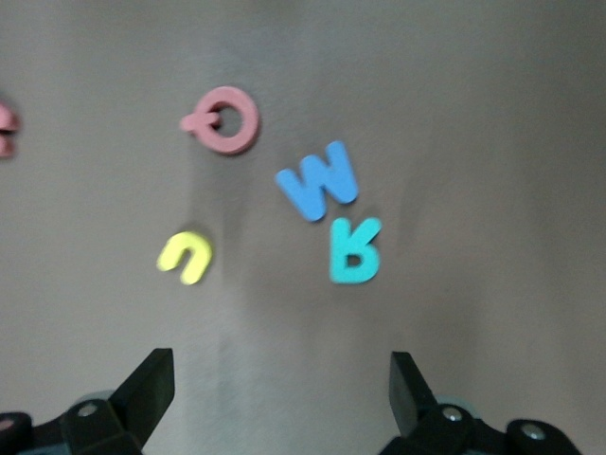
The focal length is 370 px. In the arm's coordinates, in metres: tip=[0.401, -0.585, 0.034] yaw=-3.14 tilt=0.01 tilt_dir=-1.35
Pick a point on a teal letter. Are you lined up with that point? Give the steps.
Teal letter: pixel (347, 244)
Where the gripper would land: (287, 338)
Error right in the image ≈ 0.033 m
Error up in the image ≈ 0.053 m
Image right, in the arm's axes = (cos(yaw), sin(yaw)) = (cos(-3.14), sin(-3.14)) = (-1.000, -0.002)
Image up, in the arm's axes = (-sin(yaw), cos(yaw)) = (0.002, -1.000)
Move = error right × image right + error up × image up = 0.033 × (-1.000, -0.002) + 0.053 × (0.002, -1.000) = (-0.033, -0.053) m
New position = tip + move = (0.401, -0.585) + (-0.033, -0.053) = (0.368, -0.638) m
Length of the move = √((-0.033)² + (-0.053)²) = 0.062 m
Lined up (within 0.02 m)? 0.062 ≥ 0.02, so no
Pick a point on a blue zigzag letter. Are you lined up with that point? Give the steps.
Blue zigzag letter: pixel (335, 177)
Where the gripper would land: (287, 338)
Error right in the image ≈ 0.026 m
Error up in the image ≈ 0.088 m
Image right, in the arm's axes = (cos(yaw), sin(yaw)) = (cos(-3.14), sin(-3.14)) = (-1.000, -0.002)
Image up, in the arm's axes = (-sin(yaw), cos(yaw)) = (0.002, -1.000)
Move = error right × image right + error up × image up = 0.026 × (-1.000, -0.002) + 0.088 × (0.002, -1.000) = (-0.026, -0.088) m
New position = tip + move = (0.401, -0.585) + (-0.026, -0.088) = (0.375, -0.673) m
Length of the move = √((-0.026)² + (-0.088)²) = 0.092 m
Lined up (within 0.02 m)? 0.092 ≥ 0.02, so no
